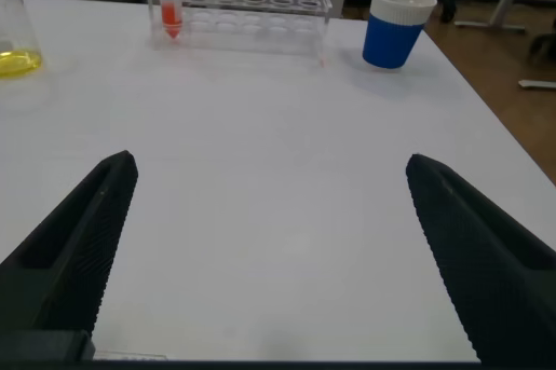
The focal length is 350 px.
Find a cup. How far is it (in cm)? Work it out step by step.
Position in the image: (403, 4)
Opposite edges: (368, 23), (420, 31)
Size in the image = sqrt((420 - 368)^2 + (31 - 23)^2) = 53 px
True size: about 6.4 cm
Depth = focal length * true size / size in the image = 350 * 6.4 / 53 = 42.3 cm
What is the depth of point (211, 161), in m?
0.336
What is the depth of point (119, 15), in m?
0.579
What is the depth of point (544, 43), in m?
2.434
